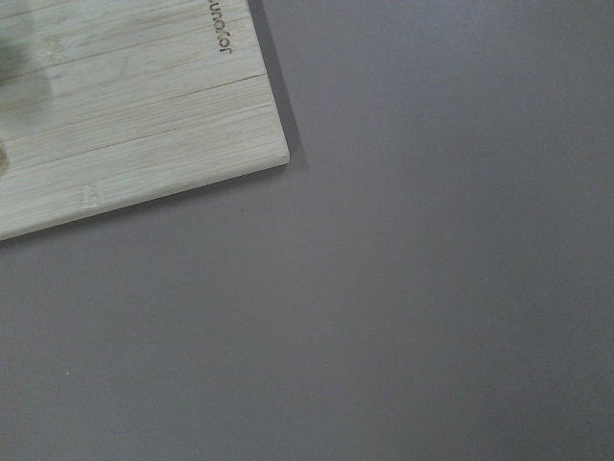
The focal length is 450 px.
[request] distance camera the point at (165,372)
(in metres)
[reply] Around 0.325 m
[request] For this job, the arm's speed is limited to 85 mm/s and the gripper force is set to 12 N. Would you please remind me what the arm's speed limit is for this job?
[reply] The arm's speed is limited to 85 mm/s.
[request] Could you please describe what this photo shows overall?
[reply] A pale wooden board with some lettering near its edge lies in the upper left, partly out of view. The rest of the photo is a plain, mostly empty grey surface.
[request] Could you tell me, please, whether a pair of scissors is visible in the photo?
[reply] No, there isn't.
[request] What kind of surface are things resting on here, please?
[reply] A plain, smooth grey surface.
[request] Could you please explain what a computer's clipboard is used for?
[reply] It temporarily holds copied or cut content so that it can be pasted elsewhere.
